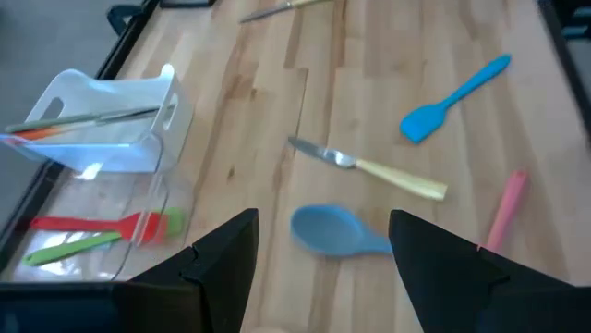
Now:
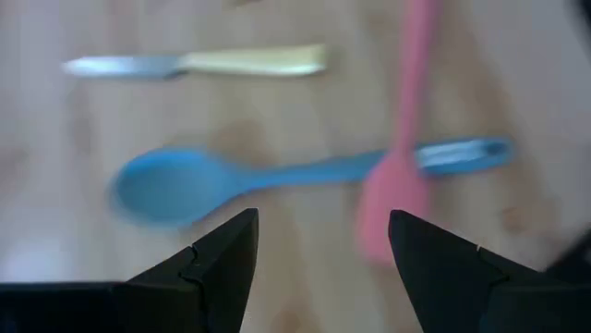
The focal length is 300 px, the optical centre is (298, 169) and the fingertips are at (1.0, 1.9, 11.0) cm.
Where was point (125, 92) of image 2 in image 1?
[316, 167]
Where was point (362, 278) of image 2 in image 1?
out of view
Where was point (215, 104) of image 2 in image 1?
[368, 192]
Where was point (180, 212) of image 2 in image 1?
[327, 246]
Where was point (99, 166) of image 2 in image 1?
[287, 202]
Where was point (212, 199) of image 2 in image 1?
[349, 247]
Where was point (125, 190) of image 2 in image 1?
[298, 222]
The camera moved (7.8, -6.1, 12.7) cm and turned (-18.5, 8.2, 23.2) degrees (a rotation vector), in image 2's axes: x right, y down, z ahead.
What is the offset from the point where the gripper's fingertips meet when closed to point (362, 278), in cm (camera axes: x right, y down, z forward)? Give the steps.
In image 1: out of view, so can't triangulate
Estimated depth ~ 20.4 cm
Right of the camera = (x - centre x) * depth / focal length = (362 - 298) * 20.4 / 300 = 4.4 cm
Down from the camera = (y - centre y) * depth / focal length = (278 - 169) * 20.4 / 300 = 7.4 cm
Offset = (right, down, depth) - fingertips = (4.4, 7.4, 20.4) - (1.0, 1.9, 11.0) = (3.4, 5.5, 9.4) cm
Between the fingers? no
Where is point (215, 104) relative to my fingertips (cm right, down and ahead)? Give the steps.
In image 1: (368, 192)
Lens distortion: small
Corrected for the turn = (368, 192) rotated by (18.5, -8.2, -23.2) degrees = (310, 75)
Disparity in x = 310 - 215 = 95 px
Pixels from centre = 310 - 298 = 12 px
Depth = (focal length * move right - pixels from centre * move ahead) / disparity = (300 * 7.8 - 12 * 12.7) / 95 = (2340 - 152.4) / 95 = 2187.6 / 95 = 23.0 cm
Right of the camera = (x - centre x) * depth / focal length = (215 - 298) * 23.0 / 300 = -6.4 cm
Down from the camera = (y - centre y) * depth / focal length = (104 - 169) * 23.0 / 300 = -5.0 cm
Offset = (right, down, depth) - fingertips = (-6.4, -5.0, 23.0) - (1.0, 1.9, 11.0) = (-7.4, -6.9, 12.0) cm
Between the fingers? no
